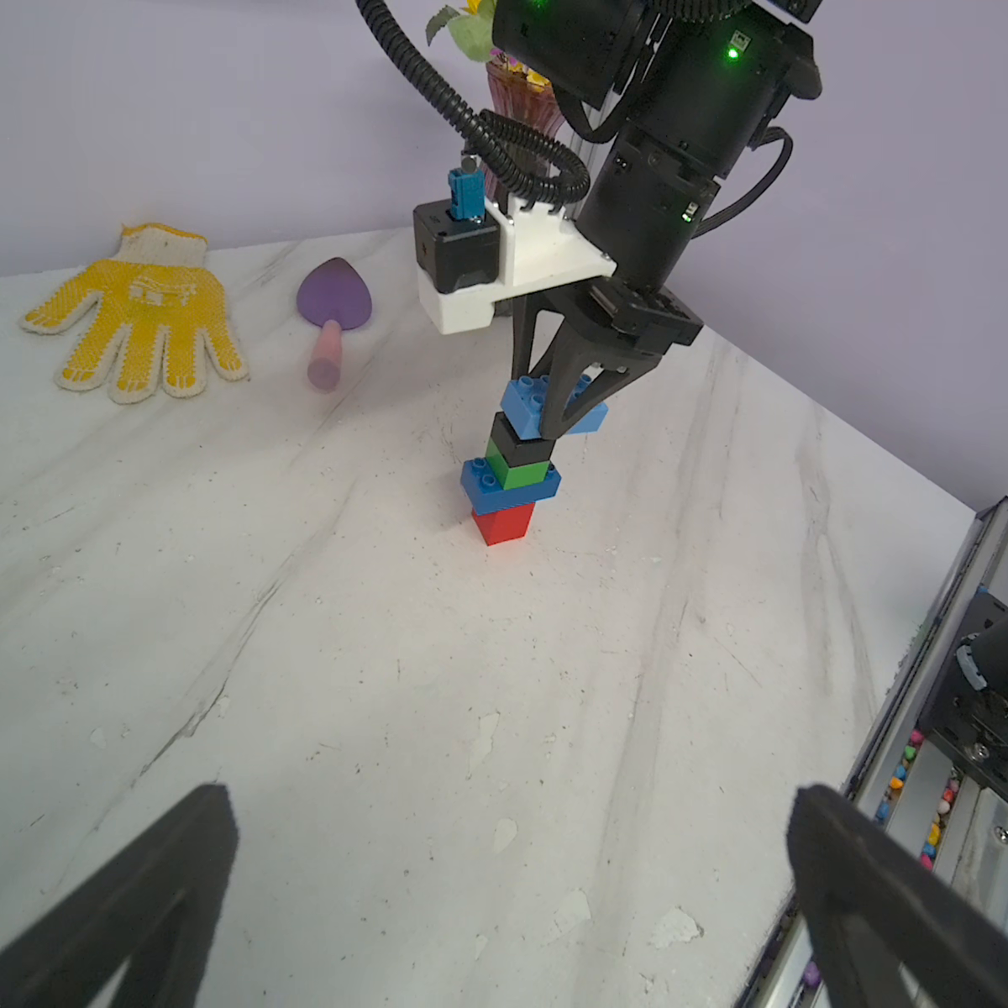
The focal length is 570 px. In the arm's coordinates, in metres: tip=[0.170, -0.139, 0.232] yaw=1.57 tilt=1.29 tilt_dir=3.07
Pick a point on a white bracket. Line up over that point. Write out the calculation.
White bracket: at (546, 257)
Going straight down, the gripper lands at: (398, 1006)
Error right in the picture ≈ 0.012 m
Error up in the picture ≈ 0.235 m
Picture right, in the arm's axes = (cos(yaw), sin(yaw)) = (cos(1.57), sin(1.57)) = (0.001, 1.000)
Picture up, in the arm's axes = (-sin(yaw), cos(yaw)) = (-1.000, 0.001)
Move = error right * picture right + error up * picture up = 0.012 * (0.001, 1.000) + 0.235 * (-1.000, 0.001) = (-0.235, 0.012) m
Target = tip + move = (0.170, -0.139) + (-0.235, 0.012) = (-0.065, -0.127) m
Distance to move = sqrt((-0.235)^2 + 0.012^2) = 0.235 m
Lined up already (within 0.02 m)? 0.235 >= 0.02, so no
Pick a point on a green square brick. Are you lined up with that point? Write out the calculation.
Green square brick: at (518, 477)
Going straight down, the gripper lands at: (398, 1006)
Error right in the picture ≈ 0.034 m
Error up in the picture ≈ 0.249 m
Picture right, in the arm's axes = (cos(yaw), sin(yaw)) = (cos(1.57), sin(1.57)) = (0.001, 1.000)
Picture up, in the arm's axes = (-sin(yaw), cos(yaw)) = (-1.000, 0.001)
Move = error right * picture right + error up * picture up = 0.034 * (0.001, 1.000) + 0.249 * (-1.000, 0.001) = (-0.249, 0.034) m
Target = tip + move = (0.170, -0.139) + (-0.249, 0.034) = (-0.079, -0.105) m
Distance to move = sqrt((-0.249)^2 + 0.034^2) = 0.251 m
Lined up (within 0.02 m)? 0.251 >= 0.02, so no
